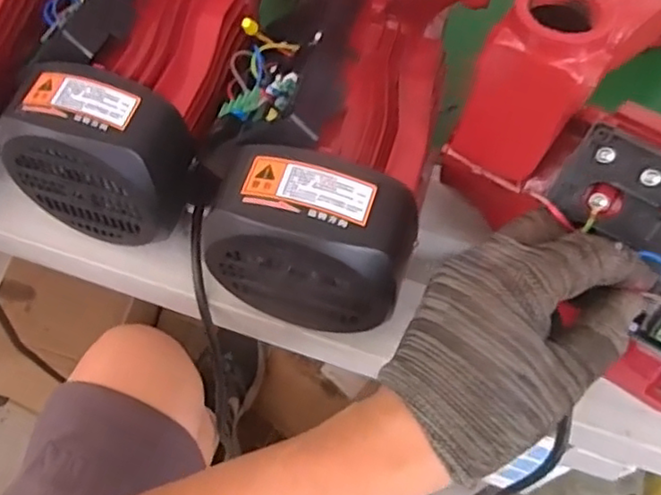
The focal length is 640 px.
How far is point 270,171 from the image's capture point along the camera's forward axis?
337 mm

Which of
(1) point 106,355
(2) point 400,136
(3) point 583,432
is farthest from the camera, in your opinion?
(1) point 106,355

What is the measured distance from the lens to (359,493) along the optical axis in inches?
11.67

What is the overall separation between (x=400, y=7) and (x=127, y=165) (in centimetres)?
21.4

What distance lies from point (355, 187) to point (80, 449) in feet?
0.896

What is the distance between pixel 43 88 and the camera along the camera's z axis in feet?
1.168

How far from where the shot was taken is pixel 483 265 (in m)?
0.306

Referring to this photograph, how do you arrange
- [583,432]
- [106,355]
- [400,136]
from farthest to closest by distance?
[106,355] > [583,432] > [400,136]

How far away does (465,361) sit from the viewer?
29.3cm

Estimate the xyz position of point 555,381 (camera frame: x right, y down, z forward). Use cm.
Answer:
(9.6, 5.8, 29.7)

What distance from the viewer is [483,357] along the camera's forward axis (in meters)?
0.290

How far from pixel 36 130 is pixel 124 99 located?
2.18 inches

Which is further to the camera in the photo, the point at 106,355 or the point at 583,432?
the point at 106,355

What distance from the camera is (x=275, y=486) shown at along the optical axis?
0.954 ft

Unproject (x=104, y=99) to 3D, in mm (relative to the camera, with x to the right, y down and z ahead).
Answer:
(-132, -86, 353)

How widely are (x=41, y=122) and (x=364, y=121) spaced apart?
18.9cm

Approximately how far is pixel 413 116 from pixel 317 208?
0.313 feet

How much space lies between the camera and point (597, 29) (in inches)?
11.27

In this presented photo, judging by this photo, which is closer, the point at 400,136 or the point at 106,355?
the point at 400,136

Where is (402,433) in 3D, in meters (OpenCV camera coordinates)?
(0.031, 0.084, 0.298)

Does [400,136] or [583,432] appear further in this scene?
[583,432]

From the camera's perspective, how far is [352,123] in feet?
1.213

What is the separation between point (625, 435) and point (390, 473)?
18.5 cm
